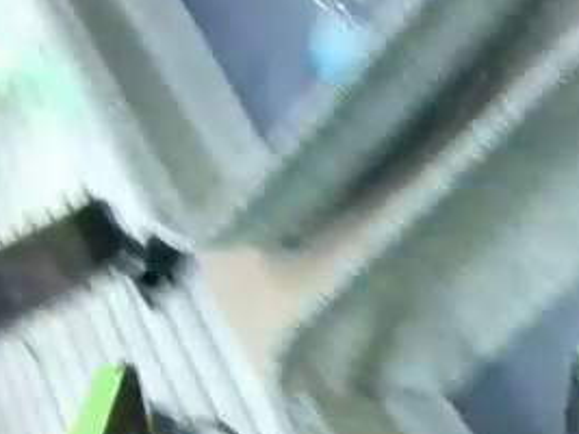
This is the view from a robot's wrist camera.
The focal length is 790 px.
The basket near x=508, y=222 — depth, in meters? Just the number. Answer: 0.313
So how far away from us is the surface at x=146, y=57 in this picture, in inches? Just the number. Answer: 18.0
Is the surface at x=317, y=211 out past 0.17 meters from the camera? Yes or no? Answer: Yes.
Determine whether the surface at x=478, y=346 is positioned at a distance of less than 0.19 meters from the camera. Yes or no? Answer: No.
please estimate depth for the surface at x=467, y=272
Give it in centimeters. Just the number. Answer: 32.5
